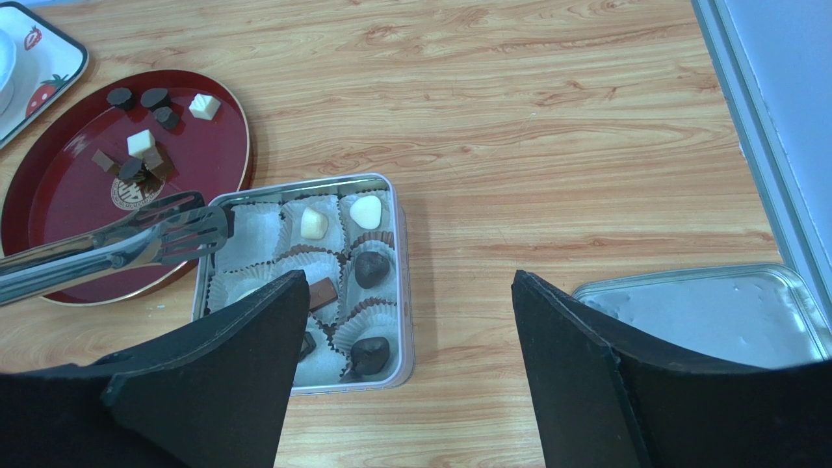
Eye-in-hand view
If some code reports x(the chocolate at (369, 268)) < x(the silver tin lid at (704, 312)) for this photo, which way across the image, right or left, does its x-axis run?
right
Would moving the chocolate at (369, 268) rightward in the camera view bring it horizontally closer to the silver tin lid at (704, 312)?
yes
